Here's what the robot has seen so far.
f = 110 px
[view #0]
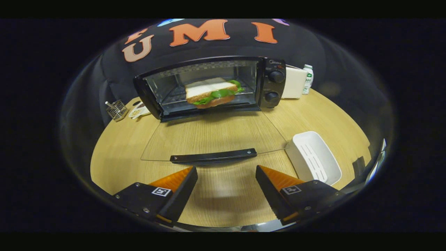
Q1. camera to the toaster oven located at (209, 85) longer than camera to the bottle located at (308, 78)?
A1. No

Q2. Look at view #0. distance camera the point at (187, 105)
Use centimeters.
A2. 32.7 cm

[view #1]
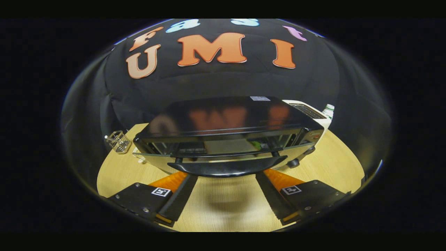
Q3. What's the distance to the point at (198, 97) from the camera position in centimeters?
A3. 65.3 cm

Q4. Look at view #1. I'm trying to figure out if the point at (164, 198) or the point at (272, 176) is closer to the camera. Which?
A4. The point at (164, 198)

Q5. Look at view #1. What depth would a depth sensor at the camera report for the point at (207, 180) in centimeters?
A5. 29.4 cm

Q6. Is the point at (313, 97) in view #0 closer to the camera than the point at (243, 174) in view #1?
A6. No

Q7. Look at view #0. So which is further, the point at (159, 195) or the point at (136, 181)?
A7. The point at (136, 181)

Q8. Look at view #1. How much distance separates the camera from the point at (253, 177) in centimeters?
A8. 29.6 cm

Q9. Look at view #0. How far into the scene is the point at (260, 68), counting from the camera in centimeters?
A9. 21.0 cm

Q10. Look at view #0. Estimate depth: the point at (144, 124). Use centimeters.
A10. 33.8 cm

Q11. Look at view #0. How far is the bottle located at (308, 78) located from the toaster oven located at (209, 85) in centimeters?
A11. 43.0 cm

